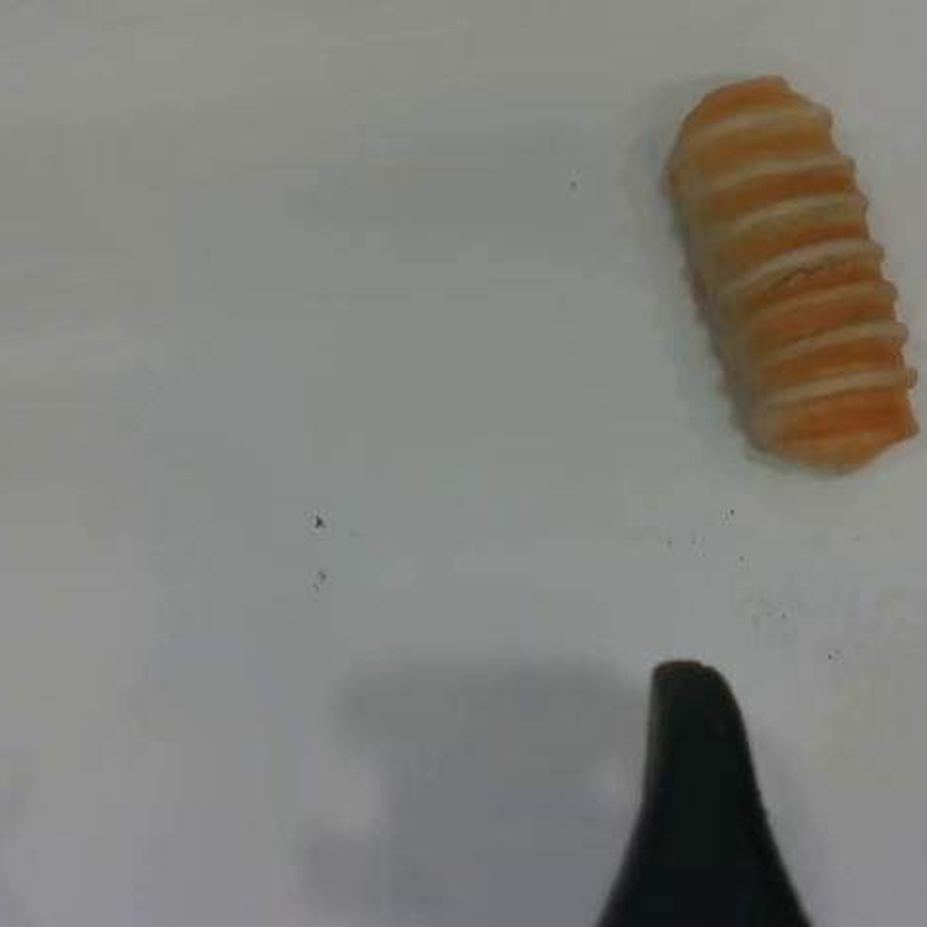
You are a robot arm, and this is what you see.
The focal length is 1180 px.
Estimate the actual length of the striped bread.
0.148 meters
Camera-to-striped bread range?
0.414 meters
To pick up the striped bread, how wide is it across?
0.064 meters
